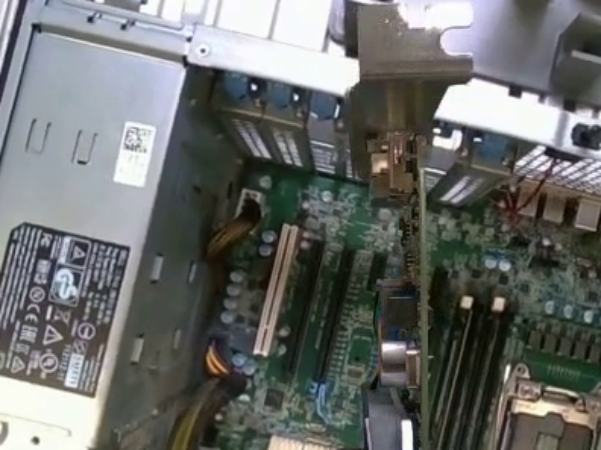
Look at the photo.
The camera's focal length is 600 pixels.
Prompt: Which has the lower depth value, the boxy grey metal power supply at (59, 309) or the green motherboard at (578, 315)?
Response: Of the boxy grey metal power supply at (59, 309) and the green motherboard at (578, 315), the camera is closer to the boxy grey metal power supply.

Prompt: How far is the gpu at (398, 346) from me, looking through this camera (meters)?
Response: The depth of the gpu at (398, 346) is 0.157 m.

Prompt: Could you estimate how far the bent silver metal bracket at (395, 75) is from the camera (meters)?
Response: The camera is separated from the bent silver metal bracket at (395, 75) by 0.135 m.

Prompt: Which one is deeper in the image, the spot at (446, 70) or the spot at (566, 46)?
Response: Comparing the spot at (446, 70) and the spot at (566, 46), the more distant object is the spot at (566, 46).

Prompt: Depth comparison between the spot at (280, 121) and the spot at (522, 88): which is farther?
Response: As for the spot at (280, 121) and the spot at (522, 88), the farther away is the spot at (522, 88).

